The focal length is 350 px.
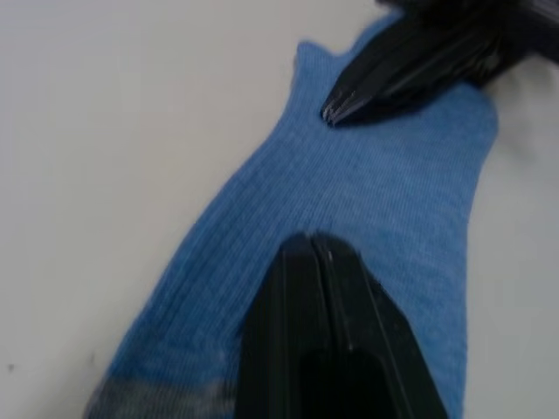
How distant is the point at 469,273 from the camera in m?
0.10

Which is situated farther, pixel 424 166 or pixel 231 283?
pixel 424 166

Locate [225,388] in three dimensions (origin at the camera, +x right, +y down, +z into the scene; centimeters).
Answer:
(-1.1, 4.1, 7.7)

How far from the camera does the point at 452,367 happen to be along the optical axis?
87 millimetres

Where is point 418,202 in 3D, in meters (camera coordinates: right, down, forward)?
(0.047, -0.002, 0.115)

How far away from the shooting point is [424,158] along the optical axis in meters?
0.13

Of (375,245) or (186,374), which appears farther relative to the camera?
(375,245)

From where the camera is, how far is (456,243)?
10.8 centimetres

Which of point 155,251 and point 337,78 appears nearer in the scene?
point 155,251

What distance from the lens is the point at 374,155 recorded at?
124mm

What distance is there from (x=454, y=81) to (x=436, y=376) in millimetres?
114

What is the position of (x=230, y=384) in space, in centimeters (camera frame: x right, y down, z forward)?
(-1.1, 4.0, 7.8)

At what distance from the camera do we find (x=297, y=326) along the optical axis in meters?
0.06

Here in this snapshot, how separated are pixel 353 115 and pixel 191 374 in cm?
10.1

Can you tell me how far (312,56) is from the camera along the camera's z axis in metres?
0.15

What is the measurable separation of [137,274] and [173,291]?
0.048 feet

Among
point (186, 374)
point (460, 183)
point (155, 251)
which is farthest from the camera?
point (460, 183)

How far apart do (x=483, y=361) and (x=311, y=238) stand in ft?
0.18

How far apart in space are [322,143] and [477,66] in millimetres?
75

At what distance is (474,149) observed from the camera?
5.24 inches

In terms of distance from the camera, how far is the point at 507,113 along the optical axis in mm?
158

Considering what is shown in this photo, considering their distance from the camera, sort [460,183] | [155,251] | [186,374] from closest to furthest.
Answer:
[186,374] < [155,251] < [460,183]
